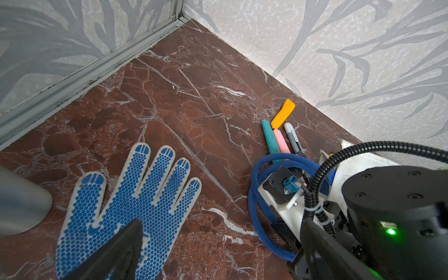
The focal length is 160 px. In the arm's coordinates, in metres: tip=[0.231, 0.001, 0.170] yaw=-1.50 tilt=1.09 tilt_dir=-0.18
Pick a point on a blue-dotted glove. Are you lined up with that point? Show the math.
Blue-dotted glove: pixel (135, 193)
Where the gripper would land if lowered vertically: (174, 237)
Offset right in the picture ≈ -0.061 m
Offset up in the picture ≈ 0.049 m
Picture right, in the arm's axes = (cos(yaw), sin(yaw)) = (cos(-1.50), sin(-1.50)) = (0.071, -0.997)
Picture up, in the arm's axes = (-sin(yaw), cos(yaw)) = (0.997, 0.071)
Move = offset right · picture right + offset up · picture up = -0.061 · (0.071, -0.997) + 0.049 · (0.997, 0.071) = (0.045, 0.064) m
Target = tip + move = (0.231, 0.001) + (0.045, 0.064) = (0.276, 0.065) m
Length of the move = √(0.045² + 0.064²) = 0.078 m
Lined up (within 0.02 m)? 0.078 ≥ 0.02, so no
